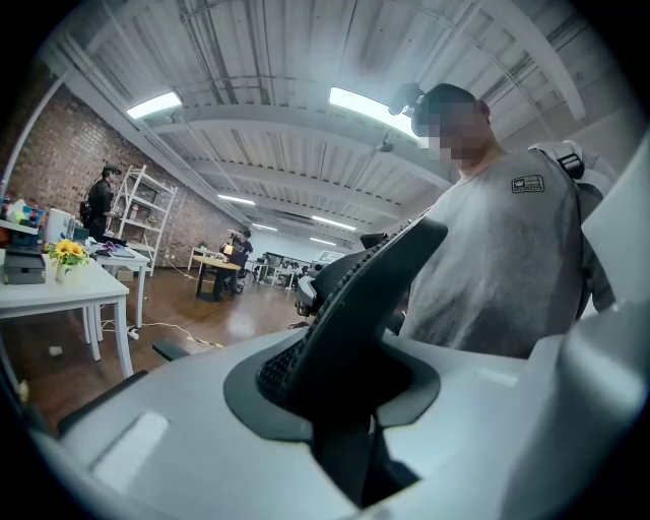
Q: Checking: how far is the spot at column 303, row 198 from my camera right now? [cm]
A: Estimated at 431.0 cm.
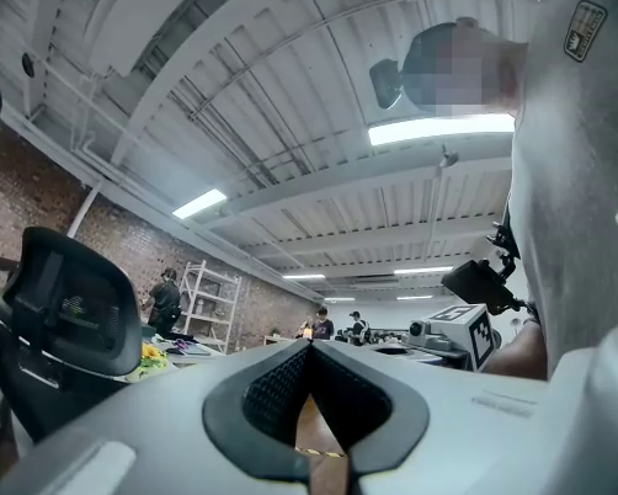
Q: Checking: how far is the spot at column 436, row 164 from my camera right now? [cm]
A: Estimated at 161.0 cm.
